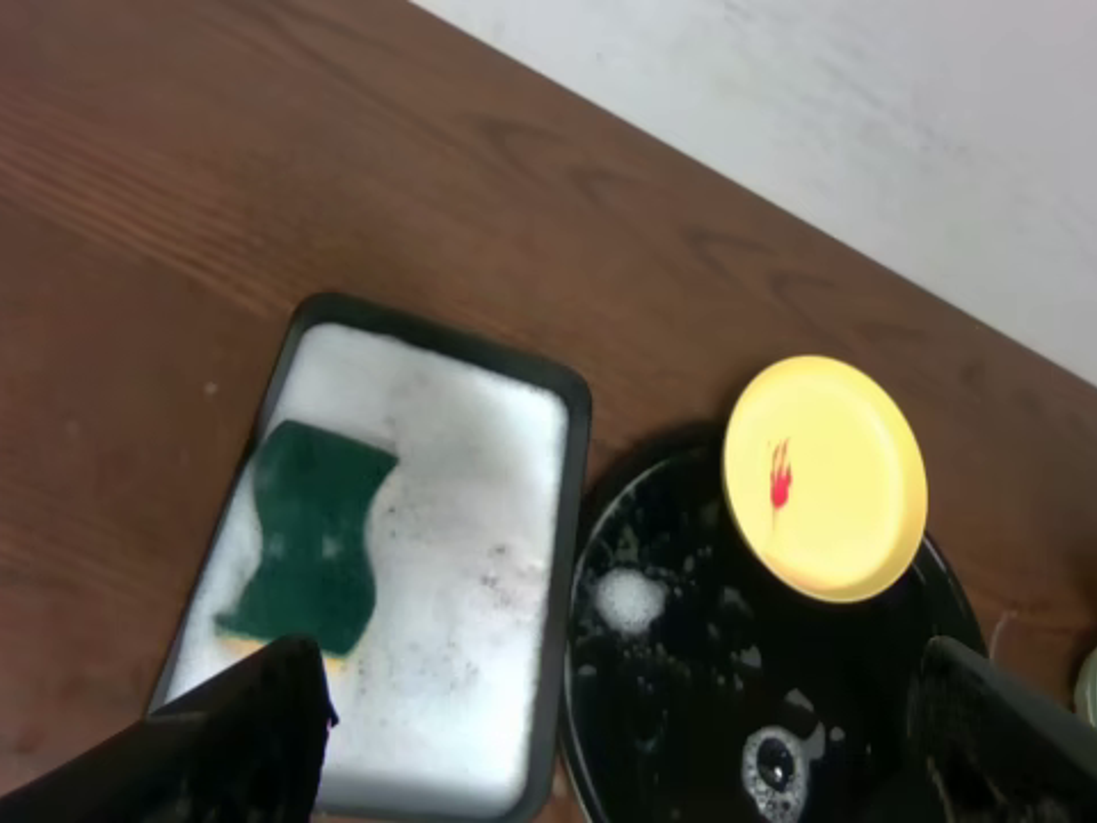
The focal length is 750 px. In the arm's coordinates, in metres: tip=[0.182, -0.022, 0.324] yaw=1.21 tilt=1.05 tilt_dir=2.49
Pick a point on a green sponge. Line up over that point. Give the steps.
Green sponge: at (307, 595)
Where the gripper would land: (303, 792)
Gap right in the picture ≈ -0.019 m
Gap up in the picture ≈ 0.086 m
Picture right, in the arm's axes = (cos(yaw), sin(yaw)) = (cos(1.21), sin(1.21)) = (0.353, 0.936)
Picture up, in the arm's axes = (-sin(yaw), cos(yaw)) = (-0.936, 0.353)
Move = gap right * picture right + gap up * picture up = -0.019 * (0.353, 0.936) + 0.086 * (-0.936, 0.353) = (-0.087, 0.013) m
Goal = tip + move = (0.182, -0.022) + (-0.087, 0.013) = (0.095, -0.009) m
Distance to move = sqrt((-0.087)^2 + 0.013^2) = 0.088 m
Lined up before the move (within 0.02 m)? 0.088 >= 0.02, so no
